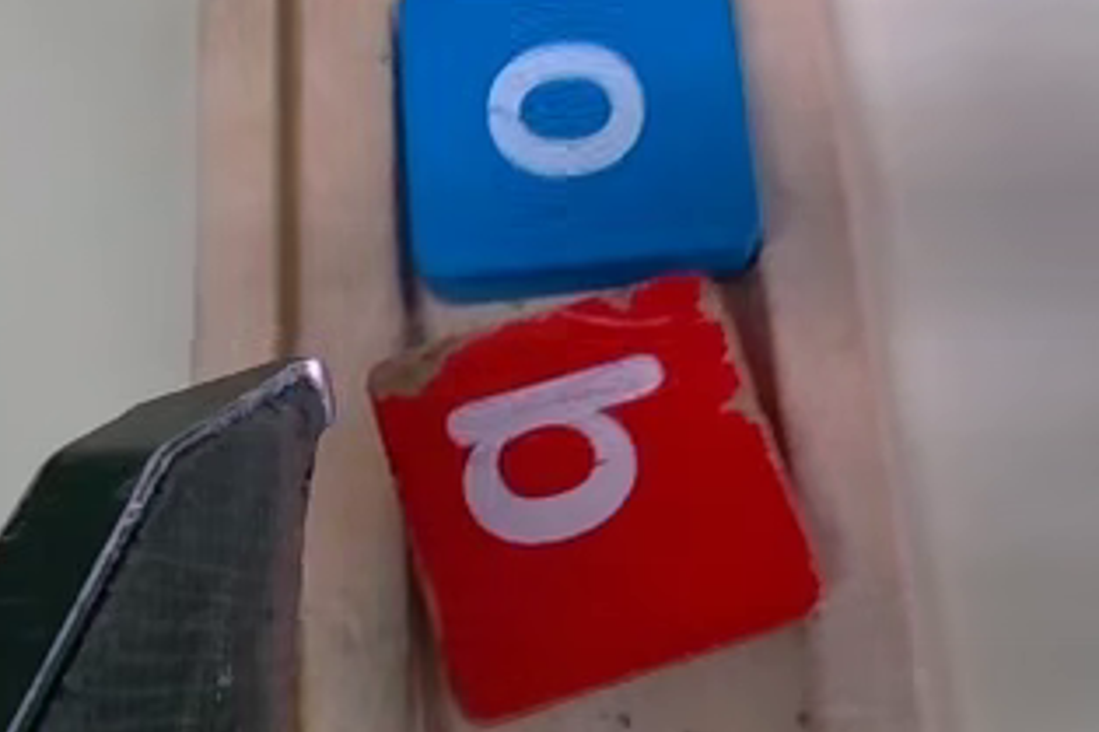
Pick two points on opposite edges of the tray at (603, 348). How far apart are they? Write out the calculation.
Actual size: about 6.4 cm
Edge pixels: (197, 348), (876, 348)
Apparent size = 876 - 197 = 679 px
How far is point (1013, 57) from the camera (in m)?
0.144
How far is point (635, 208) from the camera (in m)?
0.128
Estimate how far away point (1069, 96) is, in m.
0.143
